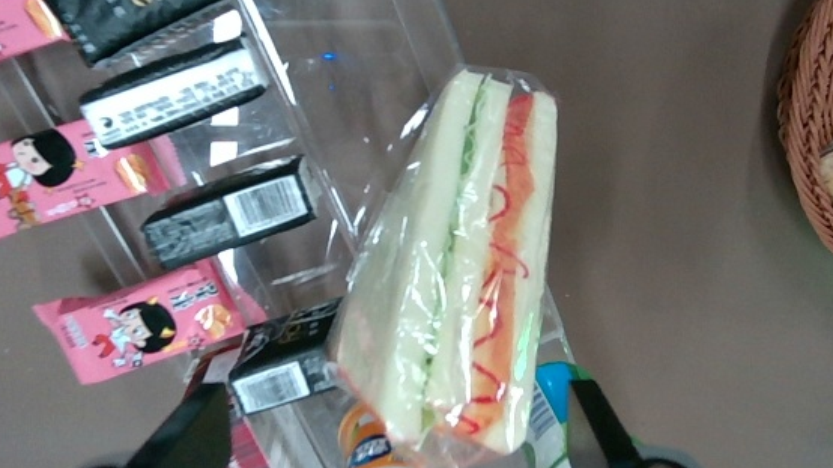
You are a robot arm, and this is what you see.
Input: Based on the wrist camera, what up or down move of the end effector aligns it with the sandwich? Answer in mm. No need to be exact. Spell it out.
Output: twenty-four millimetres up
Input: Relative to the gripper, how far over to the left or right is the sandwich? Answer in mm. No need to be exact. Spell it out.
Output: fifteen millimetres right
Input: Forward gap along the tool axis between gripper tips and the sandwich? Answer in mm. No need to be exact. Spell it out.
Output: thirty-nine millimetres
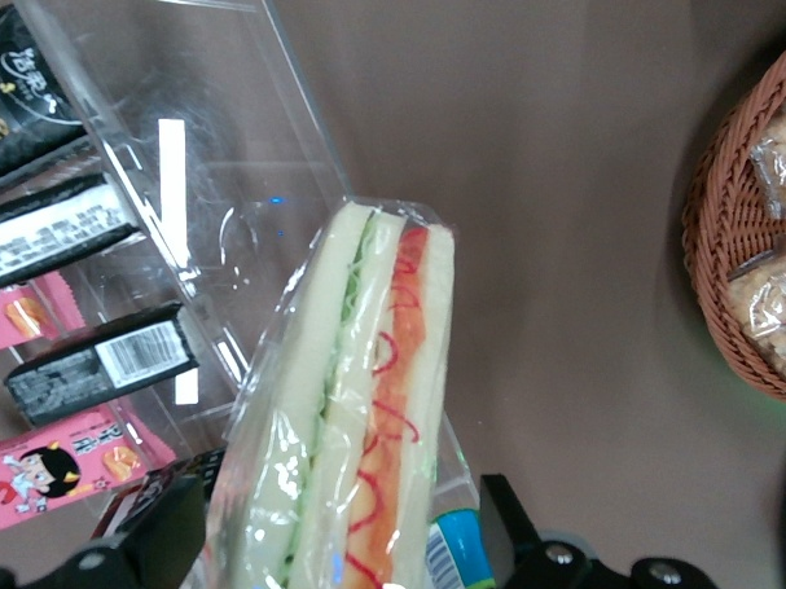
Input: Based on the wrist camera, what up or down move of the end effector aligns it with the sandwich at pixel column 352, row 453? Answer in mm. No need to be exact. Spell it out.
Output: seventeen millimetres up
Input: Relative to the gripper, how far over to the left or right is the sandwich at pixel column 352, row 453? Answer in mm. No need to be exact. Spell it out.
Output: three millimetres right
